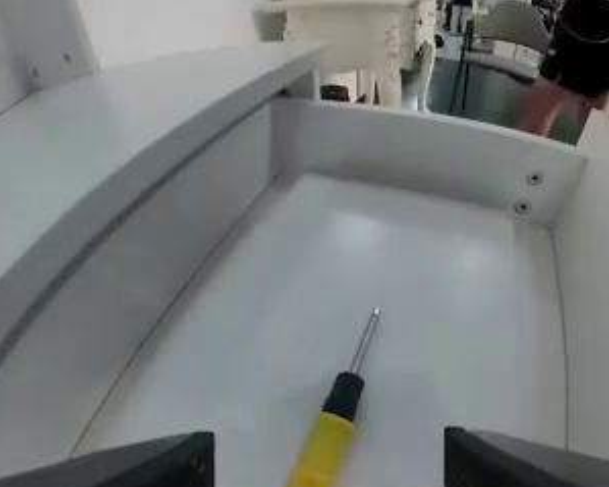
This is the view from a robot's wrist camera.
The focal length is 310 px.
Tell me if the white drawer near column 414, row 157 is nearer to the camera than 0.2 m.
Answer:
No
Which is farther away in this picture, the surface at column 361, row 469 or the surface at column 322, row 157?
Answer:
The surface at column 322, row 157
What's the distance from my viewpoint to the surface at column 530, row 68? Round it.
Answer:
1.34 m
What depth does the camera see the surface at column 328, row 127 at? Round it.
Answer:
0.28 m
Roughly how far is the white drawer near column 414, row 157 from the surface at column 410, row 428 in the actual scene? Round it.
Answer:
0.22 m
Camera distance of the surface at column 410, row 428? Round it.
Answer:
0.13 m
